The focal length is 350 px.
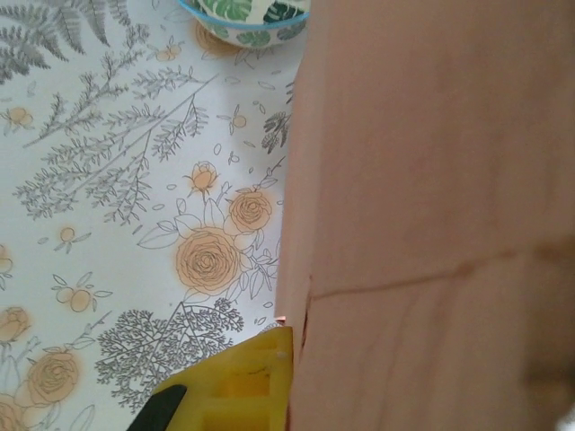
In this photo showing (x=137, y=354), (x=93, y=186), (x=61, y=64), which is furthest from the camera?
(x=61, y=64)

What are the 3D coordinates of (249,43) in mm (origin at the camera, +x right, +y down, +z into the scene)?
(-27, -114, 229)

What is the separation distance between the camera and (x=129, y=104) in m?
0.243

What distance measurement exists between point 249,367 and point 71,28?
294mm

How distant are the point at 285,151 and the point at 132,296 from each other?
13.4 cm

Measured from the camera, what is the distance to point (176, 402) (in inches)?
2.31

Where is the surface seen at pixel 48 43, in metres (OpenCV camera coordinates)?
(-0.175, -0.125, 0.251)

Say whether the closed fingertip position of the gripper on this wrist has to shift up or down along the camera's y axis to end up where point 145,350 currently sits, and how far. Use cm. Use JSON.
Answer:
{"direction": "down", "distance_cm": 4.4}

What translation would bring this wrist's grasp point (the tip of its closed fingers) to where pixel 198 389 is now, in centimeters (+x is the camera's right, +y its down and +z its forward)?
(-1.9, -0.2, -2.9)

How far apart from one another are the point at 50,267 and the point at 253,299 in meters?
0.125

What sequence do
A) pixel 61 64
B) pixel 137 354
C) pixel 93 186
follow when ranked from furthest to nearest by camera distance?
pixel 61 64, pixel 93 186, pixel 137 354

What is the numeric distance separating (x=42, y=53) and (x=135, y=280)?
0.593 feet

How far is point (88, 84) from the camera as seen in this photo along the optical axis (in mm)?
245

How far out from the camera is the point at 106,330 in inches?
8.03

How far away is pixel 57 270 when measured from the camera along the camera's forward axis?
21.1cm

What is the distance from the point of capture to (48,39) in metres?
0.252

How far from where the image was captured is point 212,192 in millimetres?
230

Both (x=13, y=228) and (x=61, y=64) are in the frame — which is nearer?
(x=13, y=228)

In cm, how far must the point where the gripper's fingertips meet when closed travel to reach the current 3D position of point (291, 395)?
3.0

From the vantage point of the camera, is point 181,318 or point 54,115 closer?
point 181,318

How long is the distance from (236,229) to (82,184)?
105mm

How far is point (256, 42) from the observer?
8.93 inches

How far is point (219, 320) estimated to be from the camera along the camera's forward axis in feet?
0.689

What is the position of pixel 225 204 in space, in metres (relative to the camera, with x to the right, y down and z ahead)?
(-0.043, -0.008, 0.229)

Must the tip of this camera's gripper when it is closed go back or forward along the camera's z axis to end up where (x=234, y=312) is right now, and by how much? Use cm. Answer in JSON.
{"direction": "forward", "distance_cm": 11.8}

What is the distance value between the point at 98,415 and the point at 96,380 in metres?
0.018

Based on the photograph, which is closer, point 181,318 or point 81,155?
point 181,318
